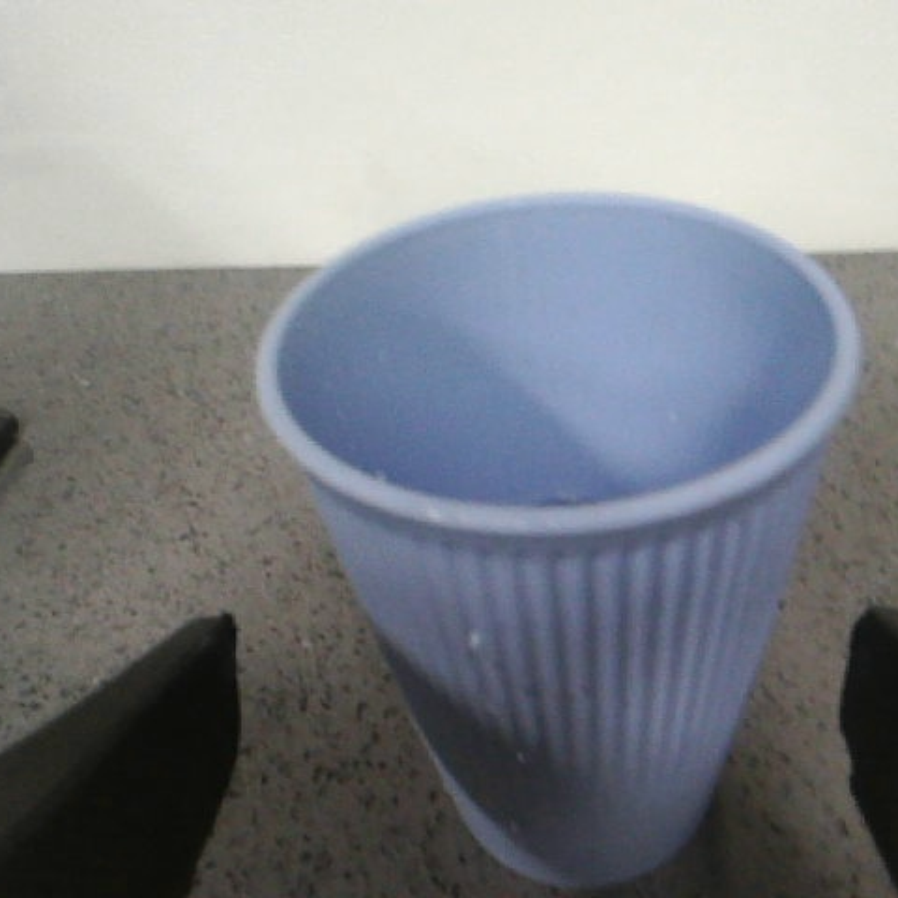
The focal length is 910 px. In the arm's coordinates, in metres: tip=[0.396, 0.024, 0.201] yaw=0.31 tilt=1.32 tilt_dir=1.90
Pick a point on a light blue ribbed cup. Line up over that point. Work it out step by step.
Light blue ribbed cup: pixel (556, 410)
Going straight down, the gripper lands at: (558, 678)
Error right in the image ≈ 0.002 m
Error up in the image ≈ 0.071 m
Image right, in the arm's axes = (cos(yaw), sin(yaw)) = (cos(0.31), sin(0.31)) = (0.952, 0.305)
Image up, in the arm's axes = (-sin(yaw), cos(yaw)) = (-0.305, 0.952)
Move = error right * image right + error up * image up = 0.002 * (0.952, 0.305) + 0.071 * (-0.305, 0.952) = (-0.020, 0.068) m
Target = tip + move = (0.396, 0.024) + (-0.020, 0.068) = (0.376, 0.092) m
Distance to move = sqrt((-0.020)^2 + 0.068^2) = 0.071 m
Already lined up (within 0.02 m)? 0.071 >= 0.02, so no
